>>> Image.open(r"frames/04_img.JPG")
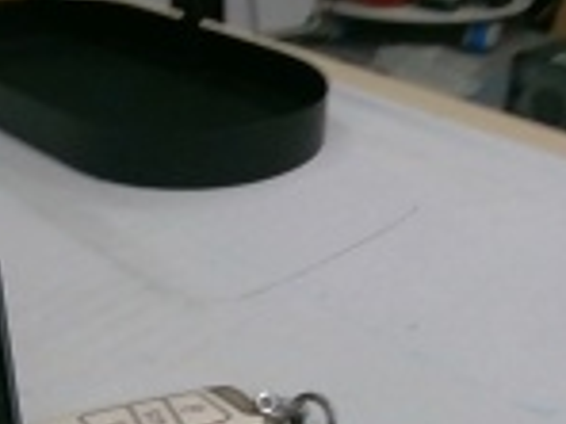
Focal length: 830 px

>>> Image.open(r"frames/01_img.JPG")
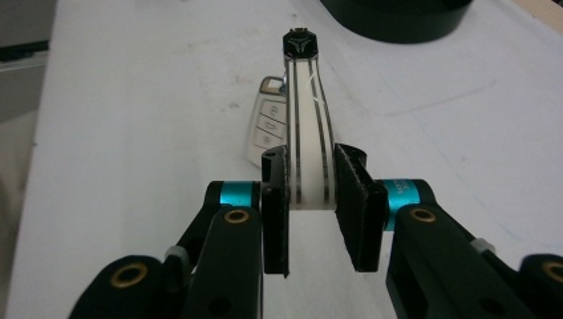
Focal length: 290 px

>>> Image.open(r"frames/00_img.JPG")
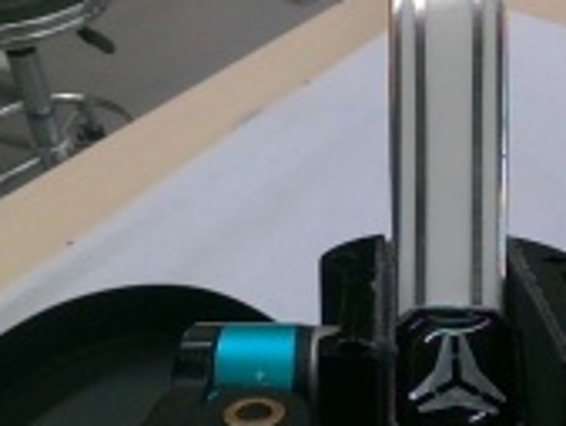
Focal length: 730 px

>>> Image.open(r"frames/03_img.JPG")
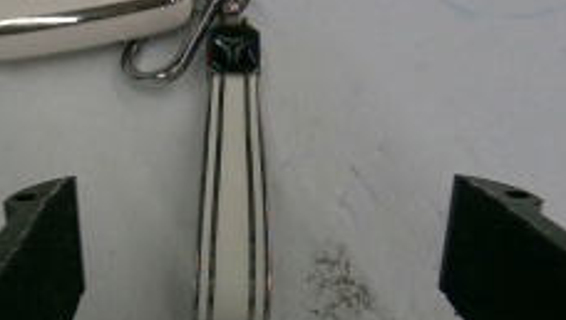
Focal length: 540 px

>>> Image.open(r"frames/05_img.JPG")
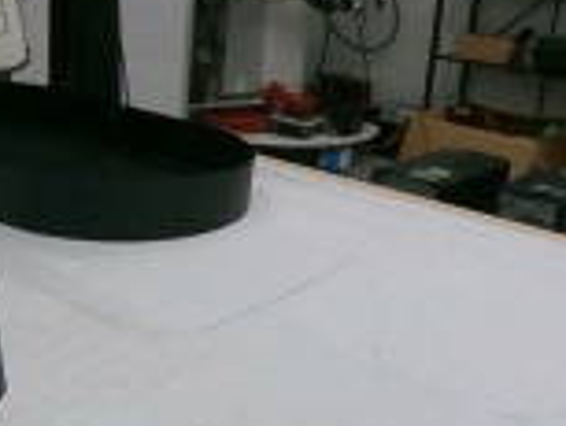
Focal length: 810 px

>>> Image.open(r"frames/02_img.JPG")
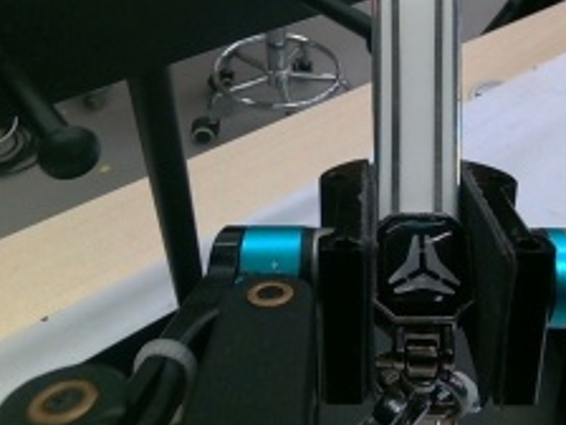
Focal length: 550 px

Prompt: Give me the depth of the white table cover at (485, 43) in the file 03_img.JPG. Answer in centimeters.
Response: Roughly 18.5 centimetres from the viewpoint.

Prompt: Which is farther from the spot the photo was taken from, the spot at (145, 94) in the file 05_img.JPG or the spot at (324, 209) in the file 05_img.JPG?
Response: The spot at (145, 94) in the file 05_img.JPG lies farther out.

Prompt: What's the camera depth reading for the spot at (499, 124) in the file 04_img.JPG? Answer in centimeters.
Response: 55.8 centimetres.

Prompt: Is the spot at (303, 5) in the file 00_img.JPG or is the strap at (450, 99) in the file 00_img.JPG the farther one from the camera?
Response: The spot at (303, 5) in the file 00_img.JPG is further away.

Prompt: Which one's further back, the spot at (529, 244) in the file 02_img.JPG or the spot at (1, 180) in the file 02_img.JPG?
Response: The farther one is the spot at (1, 180) in the file 02_img.JPG.

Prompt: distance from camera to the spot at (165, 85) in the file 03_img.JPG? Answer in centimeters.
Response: It's about 16.2 centimetres away.

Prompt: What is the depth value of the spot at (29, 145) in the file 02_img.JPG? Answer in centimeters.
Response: The camera is 146.9 centimetres from the spot at (29, 145) in the file 02_img.JPG.

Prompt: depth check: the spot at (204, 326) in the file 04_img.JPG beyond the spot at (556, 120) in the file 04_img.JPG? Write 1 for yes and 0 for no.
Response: 0

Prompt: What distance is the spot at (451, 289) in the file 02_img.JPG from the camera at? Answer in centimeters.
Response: Around 8.8 centimetres.

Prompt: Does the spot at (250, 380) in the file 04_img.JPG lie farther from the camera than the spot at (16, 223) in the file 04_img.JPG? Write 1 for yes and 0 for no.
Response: 0

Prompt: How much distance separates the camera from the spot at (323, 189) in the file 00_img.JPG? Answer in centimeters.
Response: Depth: 41.8 centimetres.

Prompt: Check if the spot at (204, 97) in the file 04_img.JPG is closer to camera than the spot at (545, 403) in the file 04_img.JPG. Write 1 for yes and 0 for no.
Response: 0

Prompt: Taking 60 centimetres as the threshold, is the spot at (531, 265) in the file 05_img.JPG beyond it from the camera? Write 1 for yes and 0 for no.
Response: 0

